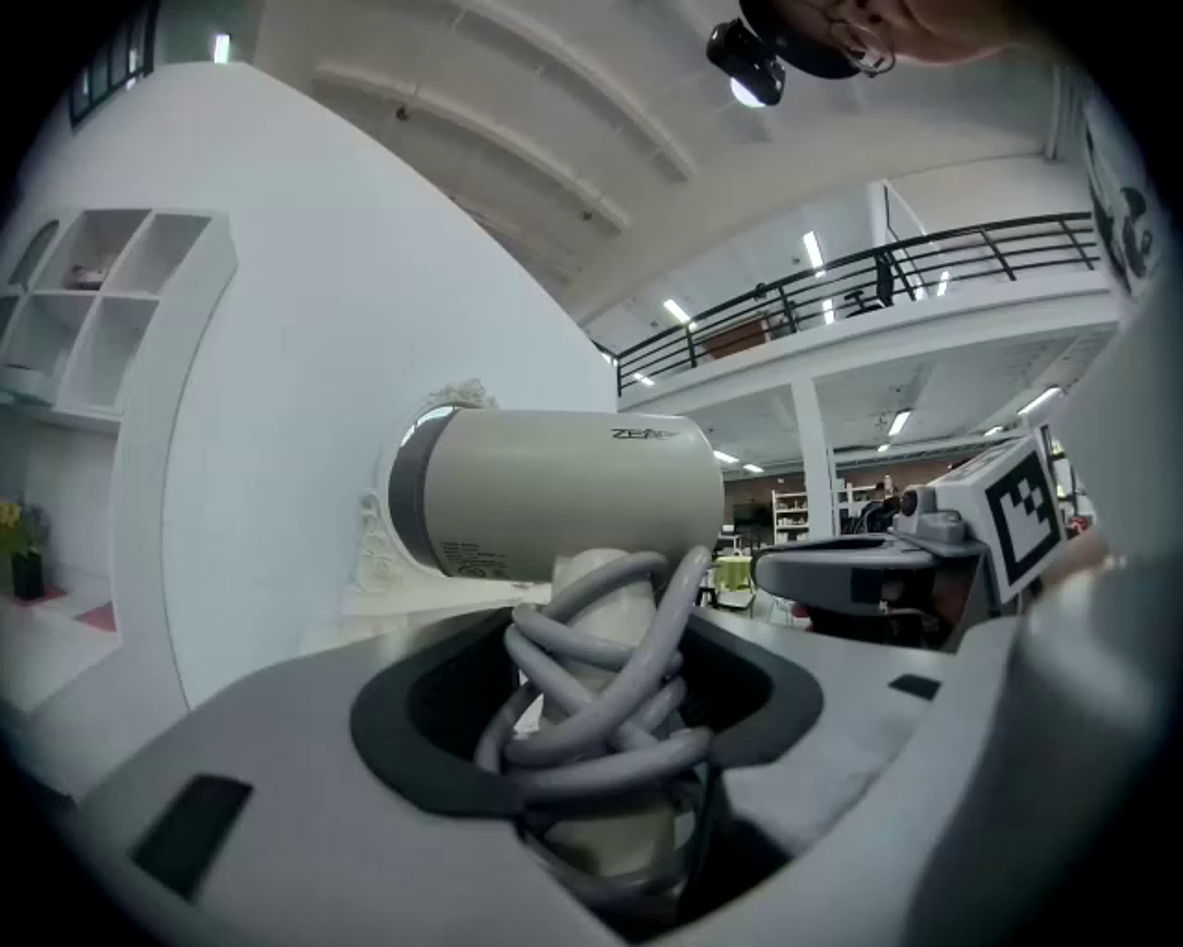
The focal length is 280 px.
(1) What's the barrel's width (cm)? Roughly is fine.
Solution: 6
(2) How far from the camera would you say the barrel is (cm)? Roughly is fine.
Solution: 10
